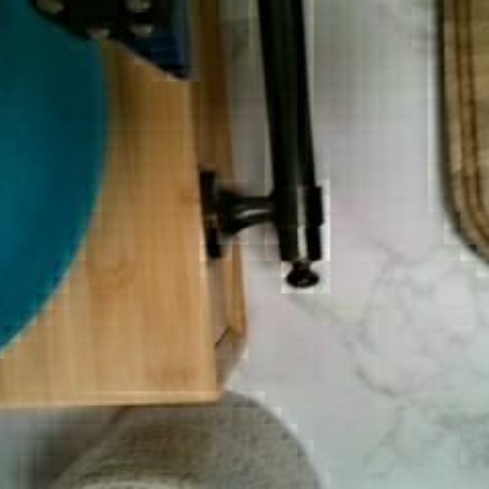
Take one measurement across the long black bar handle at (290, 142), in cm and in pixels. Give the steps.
Actual size ≈ 2.0 cm
Endpoints: (271, 144), (313, 140)
Size in pixels = √((313 - 271)² + (144 - 140)²) = 42 px
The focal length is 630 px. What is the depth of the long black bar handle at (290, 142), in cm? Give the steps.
Depth = focal length · actual size / size in pixels = 630 · 2.0 / 42 = 30.0 cm
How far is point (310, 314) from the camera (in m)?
0.39
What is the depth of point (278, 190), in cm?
30.1
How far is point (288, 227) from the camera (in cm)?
29.9
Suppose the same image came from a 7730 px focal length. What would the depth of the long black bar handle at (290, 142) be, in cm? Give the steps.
Depth = focal length · actual size / size in pixels = 7730 · 2.0 / 42 = 368.1 cm
